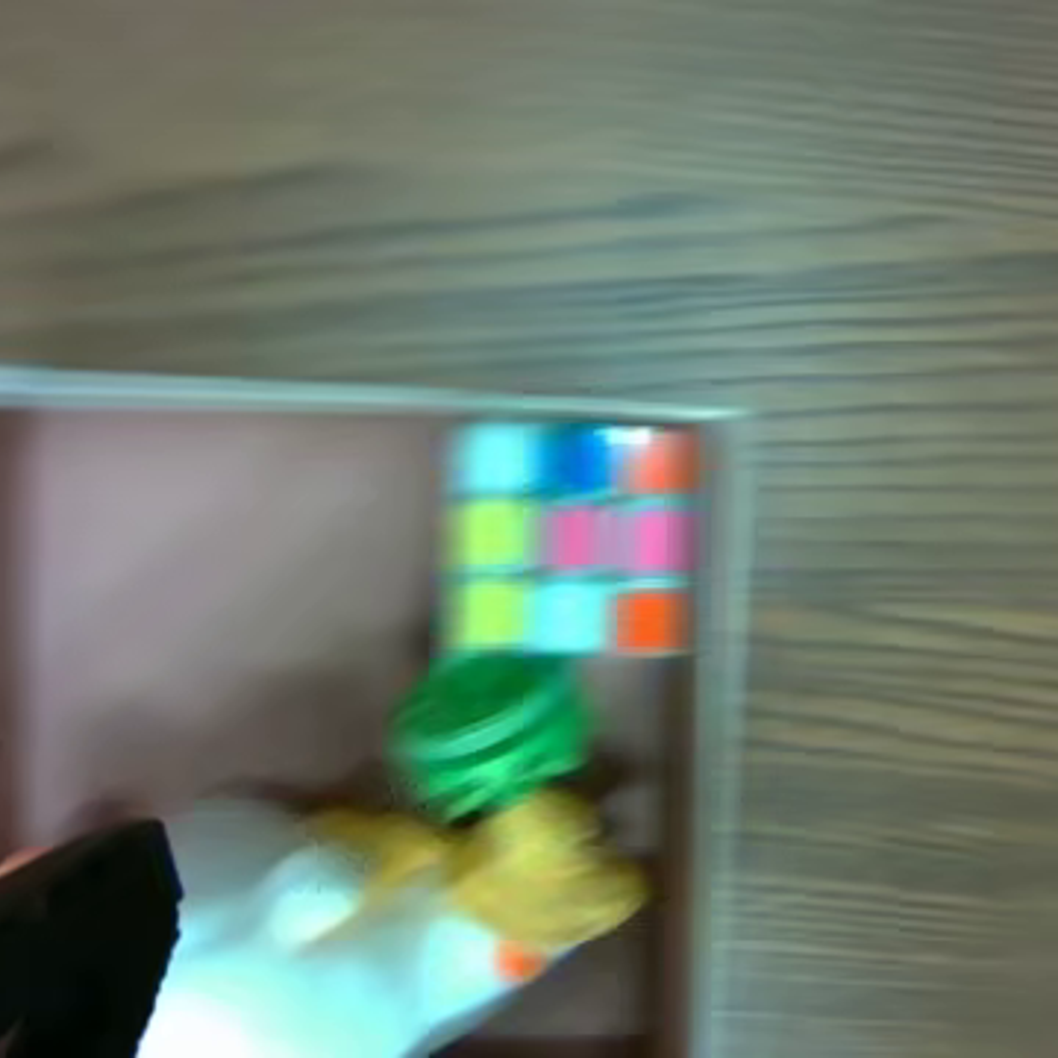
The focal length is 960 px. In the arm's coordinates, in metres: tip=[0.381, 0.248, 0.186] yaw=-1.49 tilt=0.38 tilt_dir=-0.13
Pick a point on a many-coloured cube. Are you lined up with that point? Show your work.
Many-coloured cube: at (571, 542)
Where the gripper would land: (563, 634)
Offset right in the picture ≈ 0.002 m
Offset up in the picture ≈ 0.023 m
Picture right, in the arm's axes = (cos(yaw), sin(yaw)) = (cos(-1.49), sin(-1.49)) = (0.081, -0.997)
Picture up, in the arm's axes = (-sin(yaw), cos(yaw)) = (0.997, 0.081)
Move = offset right × picture right + offset up × picture up = 0.002 × (0.081, -0.997) + 0.023 × (0.997, 0.081) = (0.023, 0.000) m
Target = tip + move = (0.381, 0.248) + (0.023, 0.000) = (0.404, 0.248) m
Distance to move = √(0.023² + 0.000²) = 0.023 m
Lined up (within 0.02 m)? 0.023 ≥ 0.02, so no
